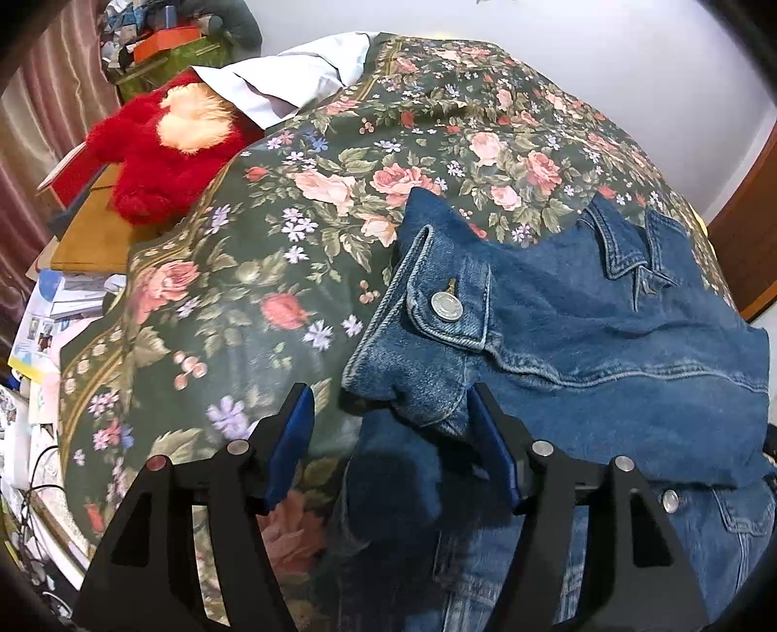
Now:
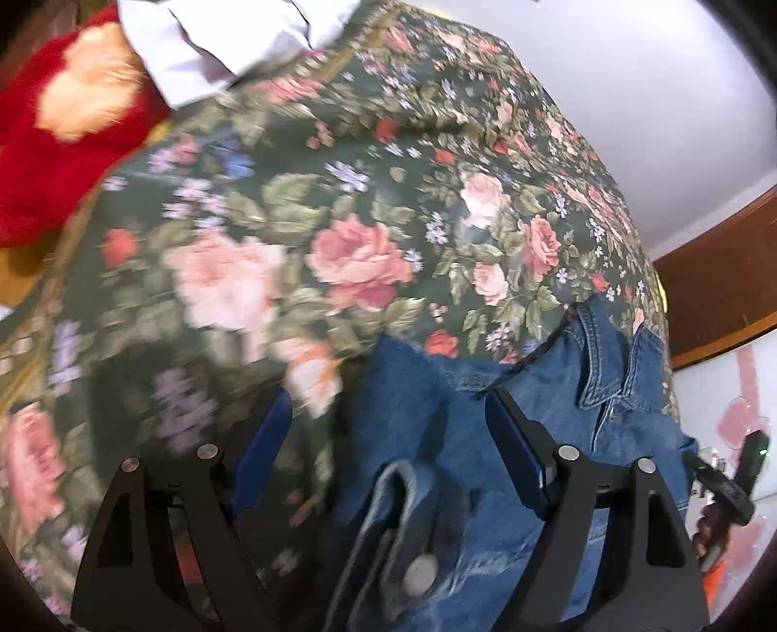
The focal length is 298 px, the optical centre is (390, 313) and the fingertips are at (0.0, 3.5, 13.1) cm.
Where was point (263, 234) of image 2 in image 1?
[341, 174]
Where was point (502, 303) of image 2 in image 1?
[519, 209]
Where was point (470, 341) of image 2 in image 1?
[497, 234]
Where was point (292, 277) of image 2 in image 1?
[362, 190]
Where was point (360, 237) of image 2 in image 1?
[401, 173]
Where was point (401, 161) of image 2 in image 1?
[422, 135]
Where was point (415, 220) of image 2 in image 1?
[437, 163]
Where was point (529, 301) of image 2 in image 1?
[542, 208]
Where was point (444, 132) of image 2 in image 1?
[452, 116]
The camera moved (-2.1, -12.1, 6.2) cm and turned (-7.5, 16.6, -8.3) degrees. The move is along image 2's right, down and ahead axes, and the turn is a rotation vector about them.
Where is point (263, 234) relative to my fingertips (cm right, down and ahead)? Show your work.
Same point in image 1: (341, 174)
Lens distortion: too large to triangulate
Estimated depth ~ 13.9 cm
Right of the camera ~ -6.5 cm
Down from the camera ~ -4.0 cm
Offset = (right, down, depth) - fingertips = (-6.5, -4.0, 13.9) - (0.0, 3.5, 13.1) = (-6.5, -7.5, 0.8) cm
Between the fingers? no
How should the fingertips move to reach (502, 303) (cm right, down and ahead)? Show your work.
Same point in image 1: (519, 209)
Lens distortion: too large to triangulate
Estimated depth ~ 22.6 cm
Right of the camera ~ 9.0 cm
Down from the camera ~ -0.8 cm
Offset = (right, down, depth) - fingertips = (9.0, -0.8, 22.6) - (0.0, 3.5, 13.1) = (9.0, -4.3, 9.5) cm
Between the fingers? no
